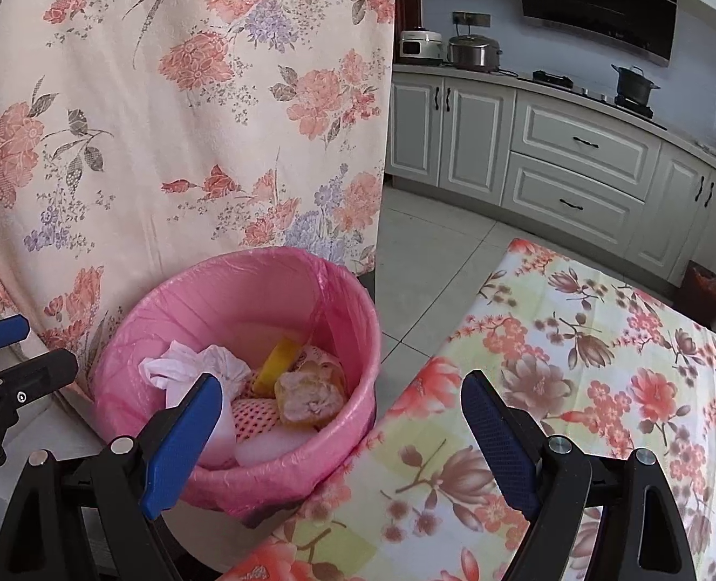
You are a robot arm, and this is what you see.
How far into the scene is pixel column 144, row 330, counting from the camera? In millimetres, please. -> 270 mm
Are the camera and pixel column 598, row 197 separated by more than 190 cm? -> no
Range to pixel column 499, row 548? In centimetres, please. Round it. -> 17 cm
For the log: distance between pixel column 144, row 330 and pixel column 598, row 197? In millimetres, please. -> 1704 mm
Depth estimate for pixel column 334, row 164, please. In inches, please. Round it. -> 20 in
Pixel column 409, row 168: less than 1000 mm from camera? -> no
